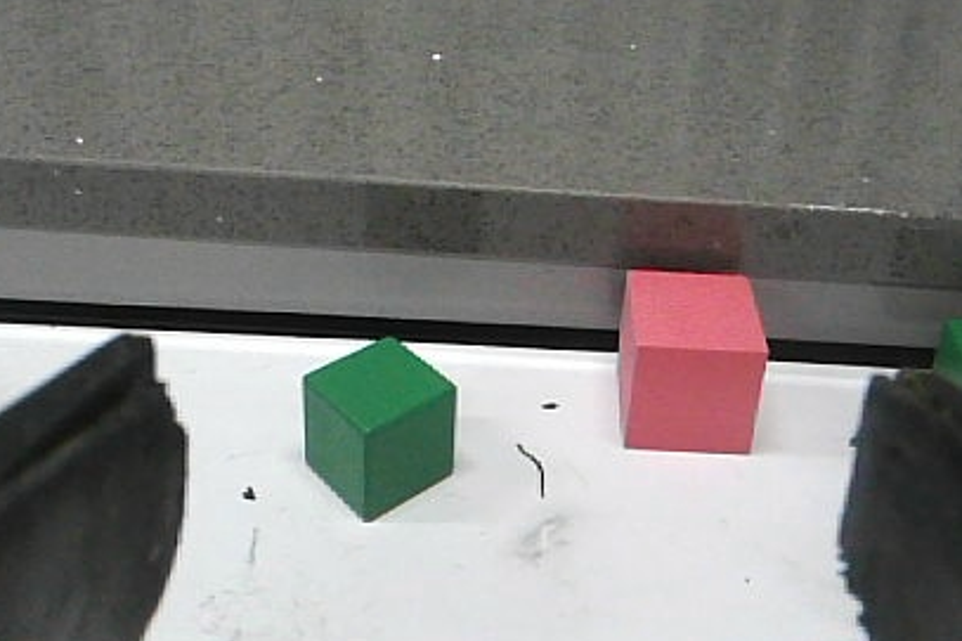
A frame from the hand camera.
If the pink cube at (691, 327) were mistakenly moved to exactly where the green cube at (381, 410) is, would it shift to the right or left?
left

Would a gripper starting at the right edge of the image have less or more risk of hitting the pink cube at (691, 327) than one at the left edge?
more

